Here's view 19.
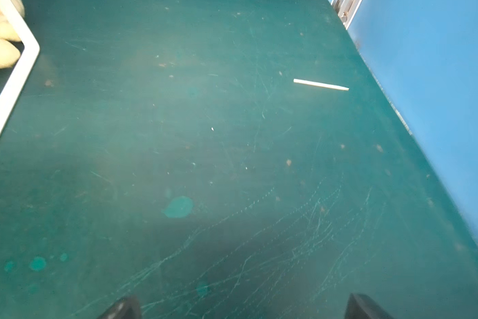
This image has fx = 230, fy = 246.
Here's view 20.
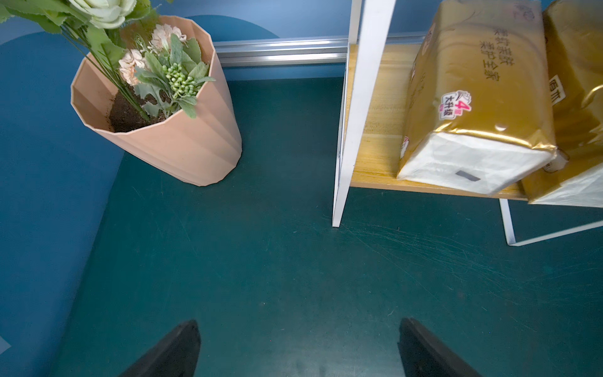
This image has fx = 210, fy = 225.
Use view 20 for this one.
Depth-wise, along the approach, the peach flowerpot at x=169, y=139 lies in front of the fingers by 20 cm.
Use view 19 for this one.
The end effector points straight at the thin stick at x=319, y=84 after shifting 9 cm to the right and 7 cm up.
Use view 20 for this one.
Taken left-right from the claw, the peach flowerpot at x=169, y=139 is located 16 cm to the left.
